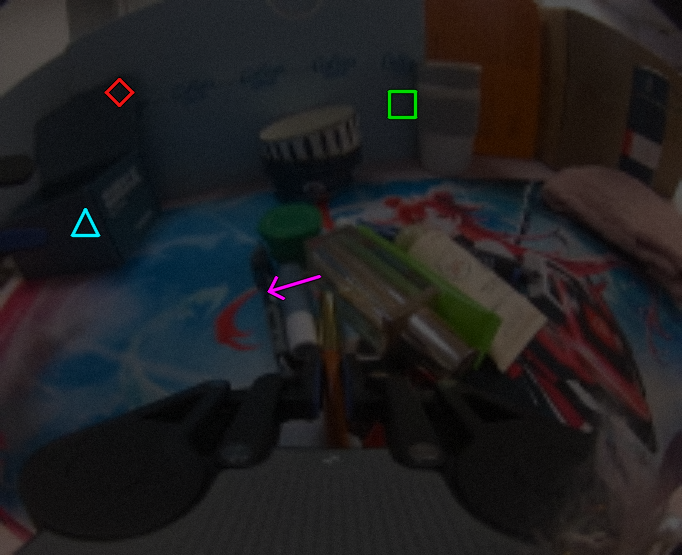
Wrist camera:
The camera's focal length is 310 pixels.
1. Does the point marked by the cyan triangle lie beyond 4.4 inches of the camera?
Yes.
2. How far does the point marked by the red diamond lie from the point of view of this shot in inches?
From the lens, the point marked by the red diamond is about 10.6 inches away.
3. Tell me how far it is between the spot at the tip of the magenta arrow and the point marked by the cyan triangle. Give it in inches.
The point marked by the cyan triangle lies at a distance from the spot at the tip of the magenta arrow of about 8.2 inches.
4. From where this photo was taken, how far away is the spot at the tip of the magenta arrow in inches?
The spot at the tip of the magenta arrow appears at a camera distance of 8.8 inches.
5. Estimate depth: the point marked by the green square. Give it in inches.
Seen from the camera, the point marked by the green square lies at a depth of 14.4 inches.
